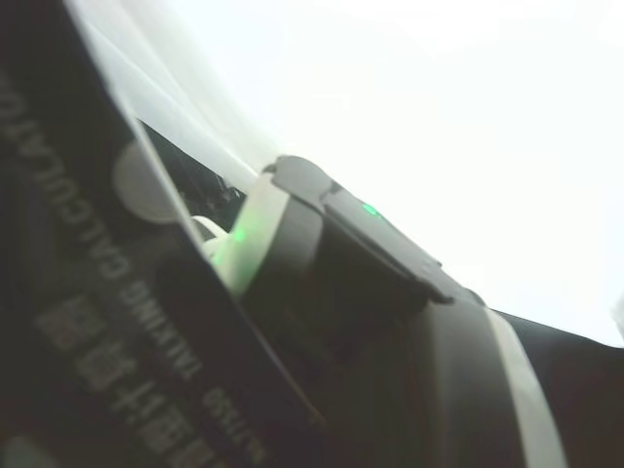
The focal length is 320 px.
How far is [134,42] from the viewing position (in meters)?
0.359

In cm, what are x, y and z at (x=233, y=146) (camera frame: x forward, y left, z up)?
(45.1, 14.1, 14.4)

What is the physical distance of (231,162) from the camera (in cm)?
46.7

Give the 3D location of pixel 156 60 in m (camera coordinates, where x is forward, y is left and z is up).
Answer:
(0.372, 0.207, 0.220)

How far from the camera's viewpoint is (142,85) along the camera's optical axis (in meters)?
0.392

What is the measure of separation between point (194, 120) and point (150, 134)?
62 mm

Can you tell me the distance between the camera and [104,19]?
1.129ft

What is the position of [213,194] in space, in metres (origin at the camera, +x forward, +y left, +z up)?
(0.468, 0.176, 0.080)

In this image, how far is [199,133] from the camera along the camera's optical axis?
436 mm

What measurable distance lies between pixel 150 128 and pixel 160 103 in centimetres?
3.8

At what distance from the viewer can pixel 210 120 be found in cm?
42.2

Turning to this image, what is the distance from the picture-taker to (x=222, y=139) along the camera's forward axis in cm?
44.3

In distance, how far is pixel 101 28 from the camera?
0.350 m

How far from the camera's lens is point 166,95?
1.317ft
